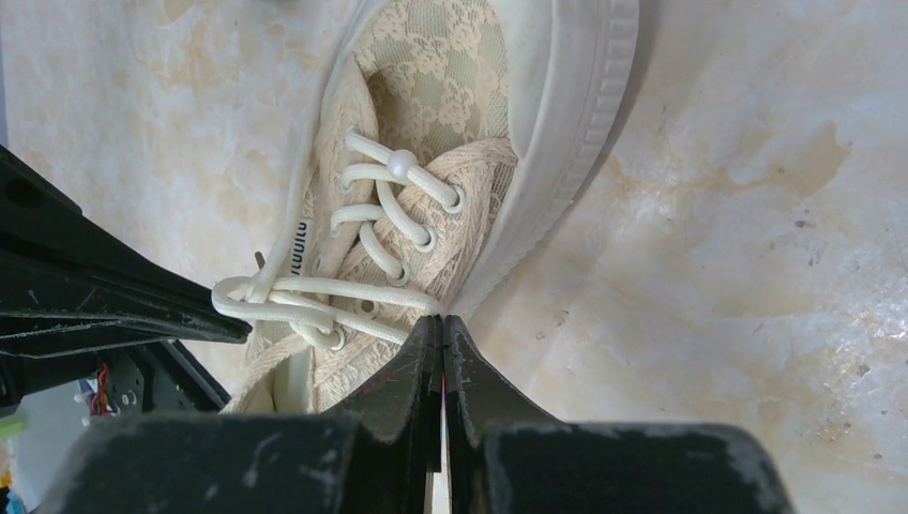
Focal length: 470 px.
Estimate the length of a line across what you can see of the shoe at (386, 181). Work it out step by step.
Actual span ≈ 9.4 cm
Opposite edges: (304, 139), (524, 253)
Apparent span = √((524 − 304)² + (253 − 139)²) = 248 px
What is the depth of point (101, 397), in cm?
45.4
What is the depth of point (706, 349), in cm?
15.6
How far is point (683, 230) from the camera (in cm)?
15.3
